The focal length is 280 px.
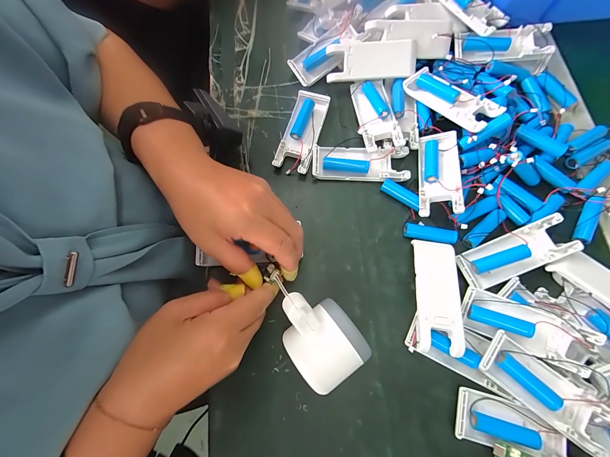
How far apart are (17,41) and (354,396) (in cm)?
38.1

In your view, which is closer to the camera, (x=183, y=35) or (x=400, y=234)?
(x=400, y=234)

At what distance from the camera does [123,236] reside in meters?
0.237

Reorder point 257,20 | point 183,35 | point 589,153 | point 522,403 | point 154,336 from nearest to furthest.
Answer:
point 154,336, point 522,403, point 589,153, point 257,20, point 183,35

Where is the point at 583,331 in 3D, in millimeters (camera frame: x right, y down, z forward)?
(235, 87, 239)

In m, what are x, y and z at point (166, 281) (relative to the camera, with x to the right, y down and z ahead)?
(-0.135, 0.052, 0.276)

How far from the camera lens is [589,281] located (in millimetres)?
257

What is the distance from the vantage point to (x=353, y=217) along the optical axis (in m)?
0.307

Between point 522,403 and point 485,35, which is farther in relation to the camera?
point 485,35

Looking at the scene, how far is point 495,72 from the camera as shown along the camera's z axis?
0.335 metres

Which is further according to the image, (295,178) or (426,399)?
(295,178)

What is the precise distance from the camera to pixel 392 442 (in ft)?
0.796

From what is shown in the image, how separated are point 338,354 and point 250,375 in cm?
9.7

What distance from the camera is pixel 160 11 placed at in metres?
0.429

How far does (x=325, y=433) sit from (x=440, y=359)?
0.400 ft

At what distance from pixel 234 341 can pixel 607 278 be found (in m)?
0.340

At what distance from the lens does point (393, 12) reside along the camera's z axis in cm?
33.0

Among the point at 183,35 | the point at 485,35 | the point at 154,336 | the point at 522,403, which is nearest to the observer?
the point at 154,336

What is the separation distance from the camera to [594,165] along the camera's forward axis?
0.306 meters

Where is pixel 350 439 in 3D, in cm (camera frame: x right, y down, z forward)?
(3.9, 18.3, 24.5)

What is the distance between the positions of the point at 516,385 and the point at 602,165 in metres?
0.248

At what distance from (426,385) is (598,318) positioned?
0.167 m

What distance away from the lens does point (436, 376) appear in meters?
0.257
